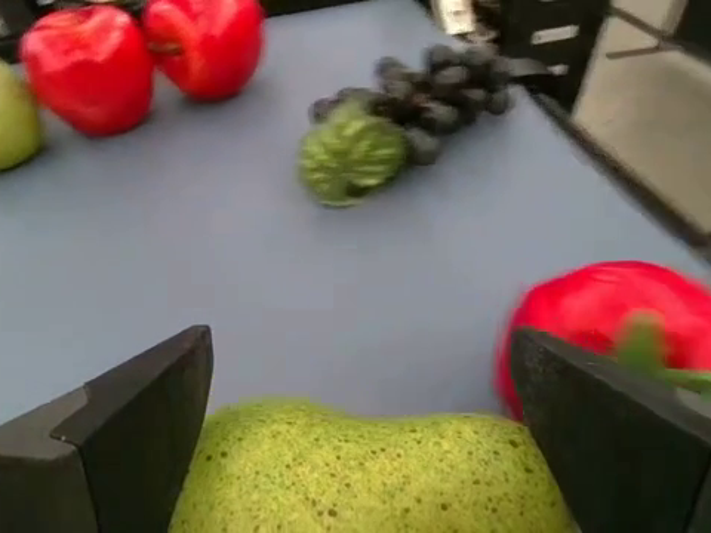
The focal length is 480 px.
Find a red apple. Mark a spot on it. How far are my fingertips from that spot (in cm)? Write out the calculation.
Where the fingertips would meet: at (358, 355), depth ≈ 11.0 cm
Red apple: at (202, 31), depth ≈ 28.4 cm
Forward = object depth - fingertip depth = 28.4 - 11.0 = 17.4 cm
Right of the fingertips ≈ -7.6 cm
Down from the fingertips ≈ -16.1 cm
Distance = sqrt(forward^2 + right^2 + down^2) = sqrt(17.4^2 + (-7.6)^2 + (-16.1)^2) = 24.9 cm
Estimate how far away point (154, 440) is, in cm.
8.0
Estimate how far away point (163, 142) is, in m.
0.282
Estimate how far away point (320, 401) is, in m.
0.167
